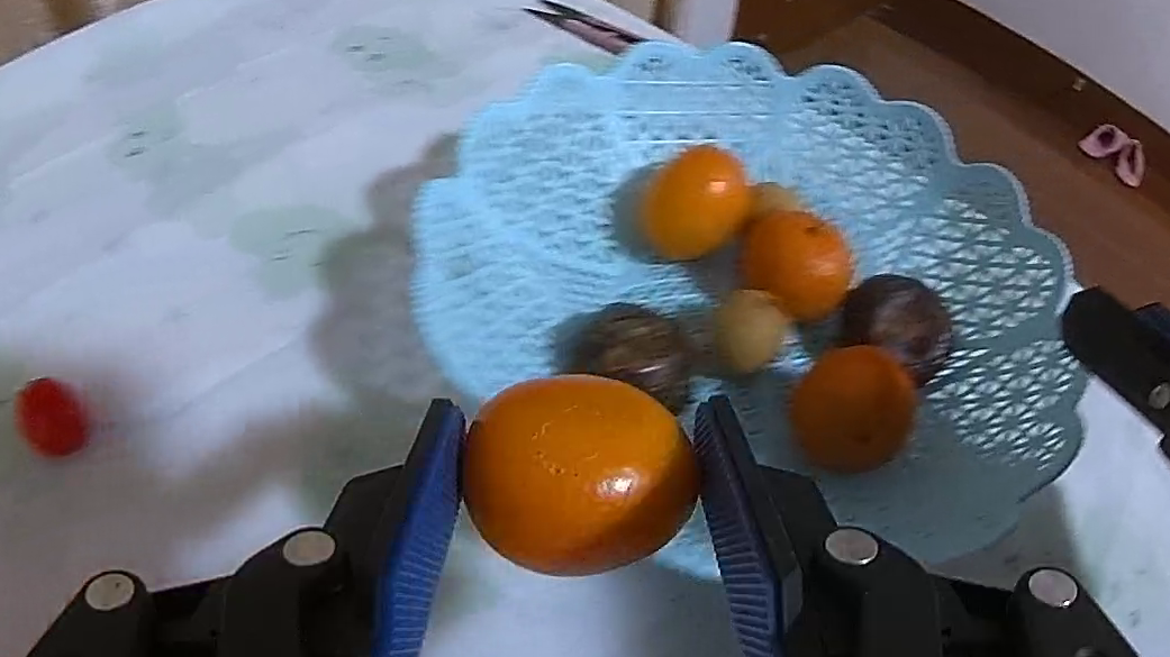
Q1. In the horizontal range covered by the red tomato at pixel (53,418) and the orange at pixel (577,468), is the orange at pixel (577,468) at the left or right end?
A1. right

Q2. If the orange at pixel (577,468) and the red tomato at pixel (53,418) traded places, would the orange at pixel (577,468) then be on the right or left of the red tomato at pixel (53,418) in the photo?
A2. left

